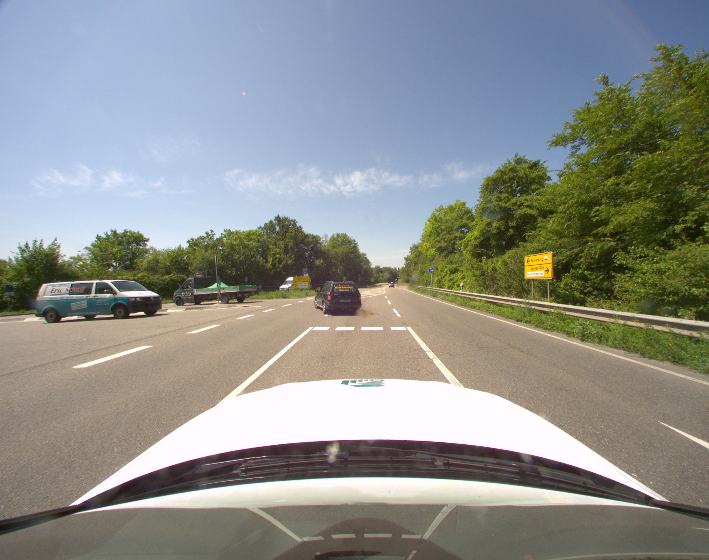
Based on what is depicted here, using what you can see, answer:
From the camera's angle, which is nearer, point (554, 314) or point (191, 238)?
point (554, 314)

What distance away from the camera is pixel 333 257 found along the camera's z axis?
235 feet

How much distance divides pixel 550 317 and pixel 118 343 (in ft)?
38.2

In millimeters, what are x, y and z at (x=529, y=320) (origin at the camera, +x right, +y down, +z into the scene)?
(5633, 1356, 8769)

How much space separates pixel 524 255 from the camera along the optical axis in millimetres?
13930

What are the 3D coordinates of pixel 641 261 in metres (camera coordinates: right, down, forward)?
(7.90, -0.46, 7.42)

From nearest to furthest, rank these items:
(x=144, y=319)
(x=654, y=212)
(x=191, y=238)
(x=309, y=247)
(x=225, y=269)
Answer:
(x=654, y=212) → (x=144, y=319) → (x=225, y=269) → (x=191, y=238) → (x=309, y=247)

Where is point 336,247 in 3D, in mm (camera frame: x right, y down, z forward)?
(-6747, -8757, 76895)

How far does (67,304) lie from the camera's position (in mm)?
12669

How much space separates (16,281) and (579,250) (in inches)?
1881

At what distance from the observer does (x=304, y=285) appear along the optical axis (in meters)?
31.1

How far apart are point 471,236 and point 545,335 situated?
16686 millimetres

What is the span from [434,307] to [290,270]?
38341mm

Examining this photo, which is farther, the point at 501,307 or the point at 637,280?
the point at 501,307

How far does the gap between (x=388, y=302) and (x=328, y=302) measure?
7548mm

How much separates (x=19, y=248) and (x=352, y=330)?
38.9m

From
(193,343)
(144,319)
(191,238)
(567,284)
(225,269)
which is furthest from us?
(191,238)

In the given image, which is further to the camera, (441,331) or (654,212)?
(654,212)

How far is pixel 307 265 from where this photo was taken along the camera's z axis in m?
56.8

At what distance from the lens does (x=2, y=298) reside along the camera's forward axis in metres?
26.6

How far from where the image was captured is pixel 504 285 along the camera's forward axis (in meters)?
14.4

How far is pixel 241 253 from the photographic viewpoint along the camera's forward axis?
40270 millimetres

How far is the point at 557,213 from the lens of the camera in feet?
35.5
